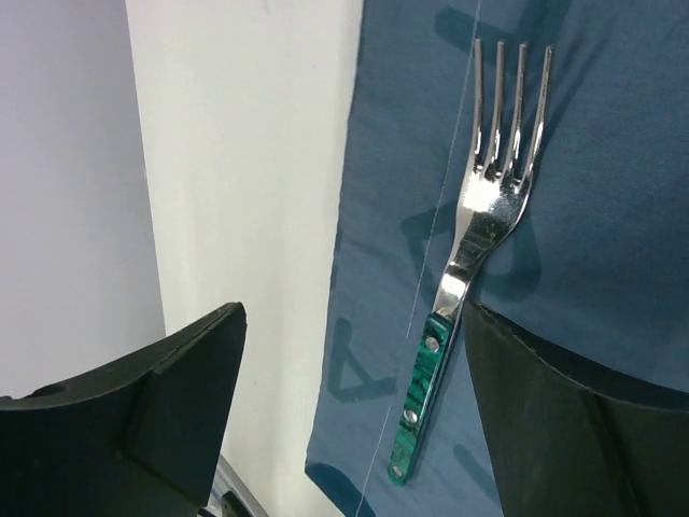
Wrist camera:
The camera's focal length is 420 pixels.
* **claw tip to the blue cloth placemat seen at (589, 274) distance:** 7.7 cm
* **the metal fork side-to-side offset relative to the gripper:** right: 4.8 cm
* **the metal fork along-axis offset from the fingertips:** 2.8 cm
